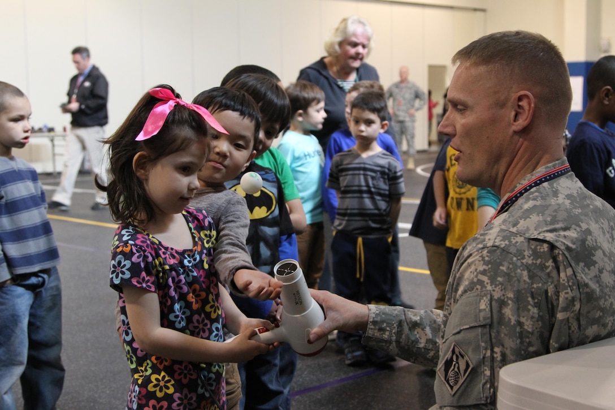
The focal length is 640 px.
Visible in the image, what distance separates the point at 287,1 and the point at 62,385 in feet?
53.0

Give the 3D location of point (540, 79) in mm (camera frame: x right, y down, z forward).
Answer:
(548, -296, 1502)

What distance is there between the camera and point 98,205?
9.97m

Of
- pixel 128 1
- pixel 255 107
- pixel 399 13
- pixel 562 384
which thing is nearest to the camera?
pixel 562 384

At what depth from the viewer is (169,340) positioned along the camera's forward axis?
1.67 metres

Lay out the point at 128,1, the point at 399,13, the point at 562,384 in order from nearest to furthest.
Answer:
the point at 562,384
the point at 128,1
the point at 399,13

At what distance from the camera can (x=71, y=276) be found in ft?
20.0

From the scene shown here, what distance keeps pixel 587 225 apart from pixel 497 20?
22.0m

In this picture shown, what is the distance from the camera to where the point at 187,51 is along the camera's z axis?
16.3 m

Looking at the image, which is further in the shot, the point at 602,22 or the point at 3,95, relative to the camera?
the point at 602,22

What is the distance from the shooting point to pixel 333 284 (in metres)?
4.44

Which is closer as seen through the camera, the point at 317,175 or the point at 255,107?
the point at 255,107

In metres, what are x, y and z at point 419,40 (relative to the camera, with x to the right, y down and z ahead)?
(3.63, -5.32, 20.64)

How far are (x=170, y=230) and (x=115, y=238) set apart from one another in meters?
0.16

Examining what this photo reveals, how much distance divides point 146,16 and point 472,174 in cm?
1538

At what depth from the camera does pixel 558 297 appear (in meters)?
1.29

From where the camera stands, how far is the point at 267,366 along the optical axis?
8.34ft

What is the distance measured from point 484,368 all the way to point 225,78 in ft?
6.39

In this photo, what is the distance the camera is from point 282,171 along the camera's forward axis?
2.89 m

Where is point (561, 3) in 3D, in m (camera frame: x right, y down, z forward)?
(7.68, -6.10, 19.28)

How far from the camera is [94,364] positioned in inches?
155

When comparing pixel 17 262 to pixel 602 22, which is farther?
pixel 602 22

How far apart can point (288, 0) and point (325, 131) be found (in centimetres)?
1415
